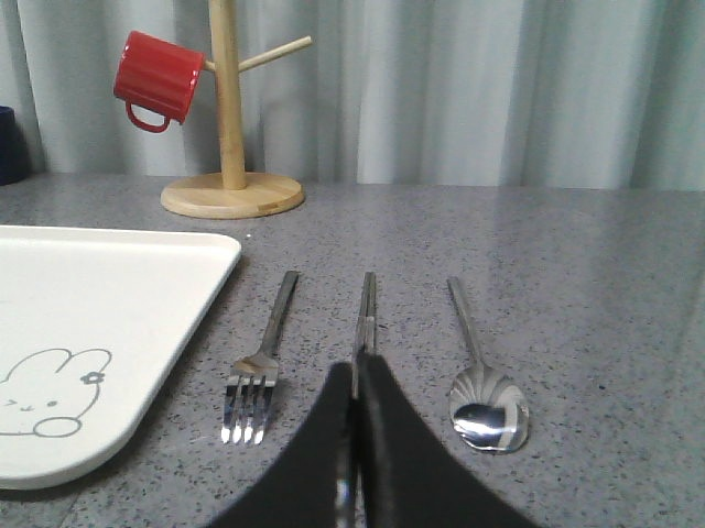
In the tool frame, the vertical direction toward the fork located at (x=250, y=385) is down.
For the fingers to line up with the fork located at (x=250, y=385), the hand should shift 5.1 cm left.
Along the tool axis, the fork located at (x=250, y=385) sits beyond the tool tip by 12.4 cm.
